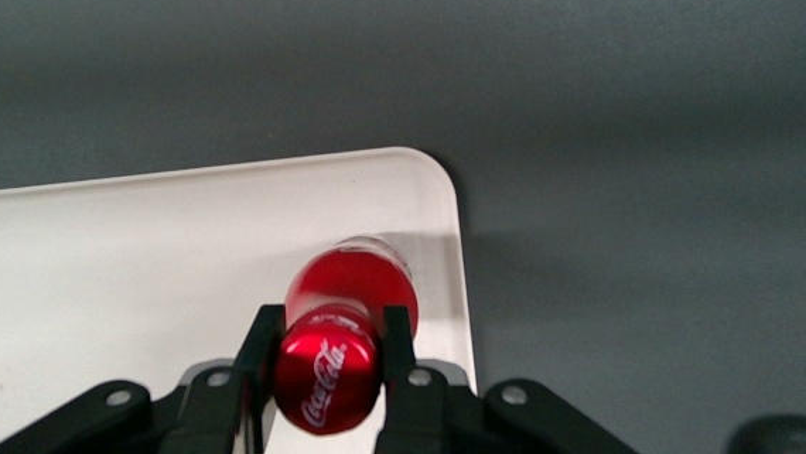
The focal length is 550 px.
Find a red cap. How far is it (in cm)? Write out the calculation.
Position in the image: (327, 367)
Opposite edges: (327, 304), (327, 433)
Size in pixels = 433 - 304 = 129 px
True size ≈ 3.0 cm
Depth = focal length × true size / size in pixels = 550 × 3.0 / 129 = 12.8 cm
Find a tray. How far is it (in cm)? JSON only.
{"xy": [44, 293], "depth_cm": 35.4}
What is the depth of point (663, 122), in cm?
31.9
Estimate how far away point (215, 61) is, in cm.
34.7
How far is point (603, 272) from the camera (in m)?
0.320
